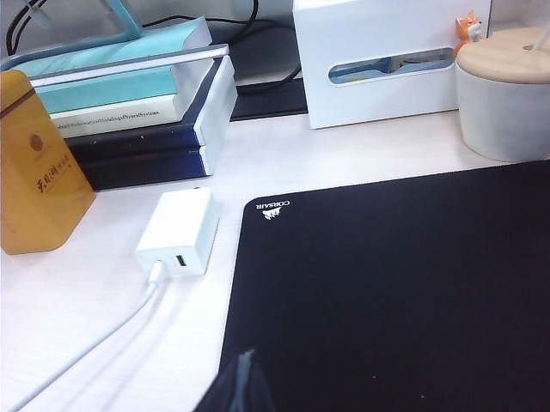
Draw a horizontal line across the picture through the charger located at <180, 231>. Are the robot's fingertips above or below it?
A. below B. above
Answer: A. below
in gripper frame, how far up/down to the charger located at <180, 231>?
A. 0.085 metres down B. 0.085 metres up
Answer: A. 0.085 metres down
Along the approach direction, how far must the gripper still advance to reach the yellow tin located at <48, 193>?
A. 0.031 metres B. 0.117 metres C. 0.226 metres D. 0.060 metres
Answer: C. 0.226 metres
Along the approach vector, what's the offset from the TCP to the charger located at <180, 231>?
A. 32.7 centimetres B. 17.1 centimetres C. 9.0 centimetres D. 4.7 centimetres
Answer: B. 17.1 centimetres
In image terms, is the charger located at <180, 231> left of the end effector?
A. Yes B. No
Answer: A. Yes
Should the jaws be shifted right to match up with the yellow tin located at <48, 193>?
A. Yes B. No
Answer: B. No
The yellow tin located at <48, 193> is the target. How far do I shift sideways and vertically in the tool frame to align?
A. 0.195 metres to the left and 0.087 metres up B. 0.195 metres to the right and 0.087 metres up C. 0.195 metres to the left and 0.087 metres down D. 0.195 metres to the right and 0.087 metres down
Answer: C. 0.195 metres to the left and 0.087 metres down
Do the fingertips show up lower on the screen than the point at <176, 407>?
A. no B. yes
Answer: A. no
